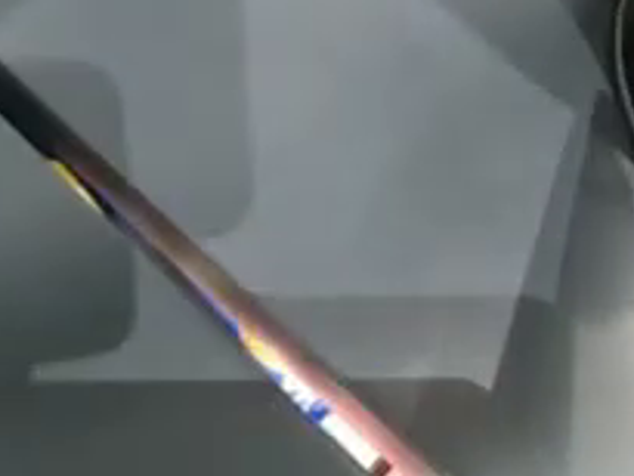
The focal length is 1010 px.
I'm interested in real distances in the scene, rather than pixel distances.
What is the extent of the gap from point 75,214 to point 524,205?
0.223 feet

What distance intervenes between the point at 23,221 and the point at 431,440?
0.221ft

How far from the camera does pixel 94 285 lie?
0.489ft

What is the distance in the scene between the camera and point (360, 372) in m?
0.15

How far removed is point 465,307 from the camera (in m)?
0.15

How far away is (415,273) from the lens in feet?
0.50

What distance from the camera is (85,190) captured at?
15.3 cm

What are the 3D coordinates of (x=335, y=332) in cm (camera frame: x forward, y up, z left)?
(15.0, -1.4, -0.3)

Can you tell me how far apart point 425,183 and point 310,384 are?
0.04 m

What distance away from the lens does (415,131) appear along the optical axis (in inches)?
6.26

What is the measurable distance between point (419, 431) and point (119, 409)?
4.3 centimetres

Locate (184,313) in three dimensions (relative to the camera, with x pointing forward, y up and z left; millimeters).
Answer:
(149, -11, 19)

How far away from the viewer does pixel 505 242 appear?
6.12 inches

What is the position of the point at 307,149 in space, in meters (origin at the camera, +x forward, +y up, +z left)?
(0.157, 0.014, 0.001)

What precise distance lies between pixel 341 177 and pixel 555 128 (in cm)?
3.5

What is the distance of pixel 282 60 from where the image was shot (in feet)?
0.53

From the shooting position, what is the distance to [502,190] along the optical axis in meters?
0.16
